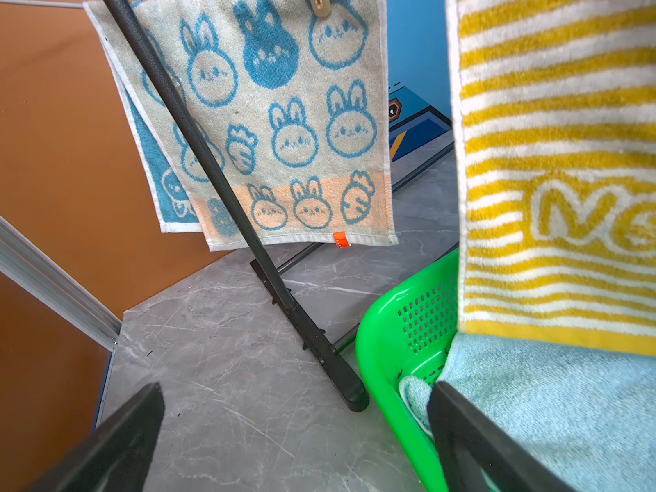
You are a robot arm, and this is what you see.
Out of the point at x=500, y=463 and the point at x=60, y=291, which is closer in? the point at x=500, y=463
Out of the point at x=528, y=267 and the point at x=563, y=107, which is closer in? the point at x=563, y=107
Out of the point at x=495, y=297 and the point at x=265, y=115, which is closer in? the point at x=495, y=297
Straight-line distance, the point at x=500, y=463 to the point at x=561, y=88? ~16.8 centimetres
